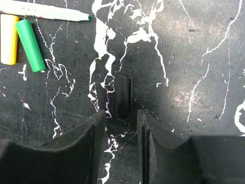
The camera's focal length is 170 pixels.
> Along whichever side is longest, how long is the yellow cap at (8,38)?
Options: 10.0 centimetres | 4.1 centimetres | 6.4 centimetres | 2.7 centimetres
4.1 centimetres
> how wide the black cap at (123,96) is?
Options: 1.4 centimetres | 3.1 centimetres | 6.7 centimetres | 14.3 centimetres
1.4 centimetres
> Say how far the green cap at (31,45) is from the black cap at (123,96).
Options: 1.0 centimetres | 8.8 centimetres | 4.3 centimetres | 2.1 centimetres
8.8 centimetres
> How far from the green-tipped pen at (41,11) is the yellow cap at (8,38)?
Options: 3.7 centimetres | 6.7 centimetres | 12.2 centimetres
3.7 centimetres
